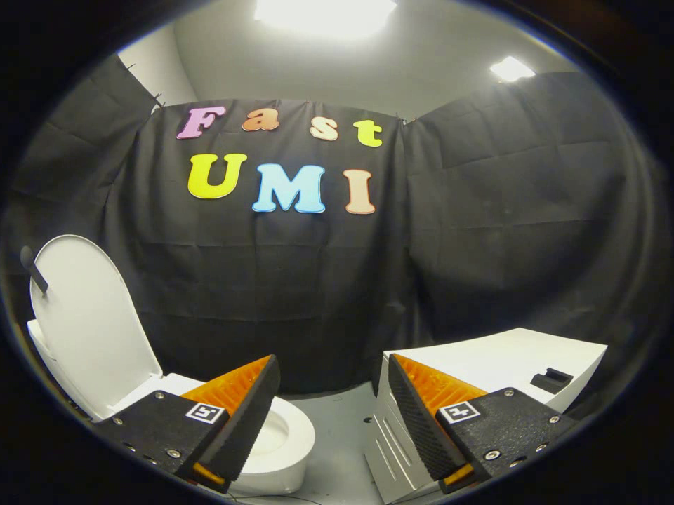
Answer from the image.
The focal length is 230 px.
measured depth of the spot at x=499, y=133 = 74 cm
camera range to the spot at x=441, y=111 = 106 cm
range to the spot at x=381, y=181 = 122 cm
